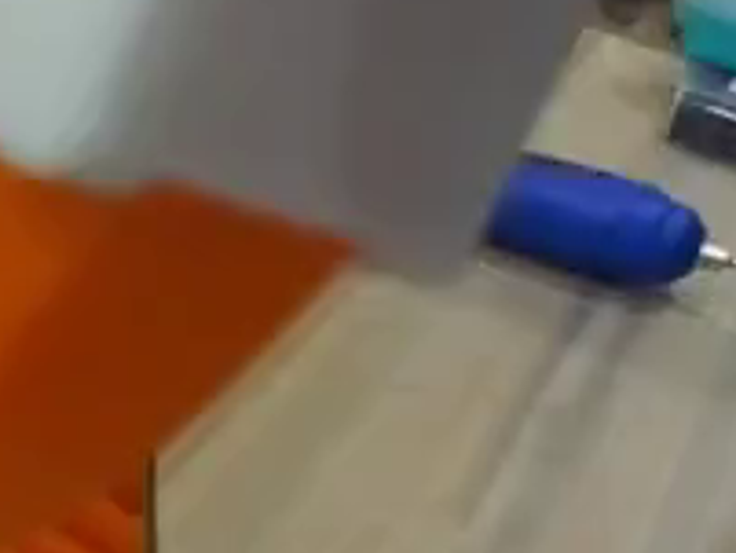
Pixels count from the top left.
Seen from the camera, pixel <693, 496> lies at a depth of 20 in.
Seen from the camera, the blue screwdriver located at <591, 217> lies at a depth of 25 in.
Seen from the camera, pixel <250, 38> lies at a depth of 3 in.
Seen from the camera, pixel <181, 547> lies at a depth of 16 in.
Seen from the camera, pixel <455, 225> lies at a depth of 4 in.
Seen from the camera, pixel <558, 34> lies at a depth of 4 in.
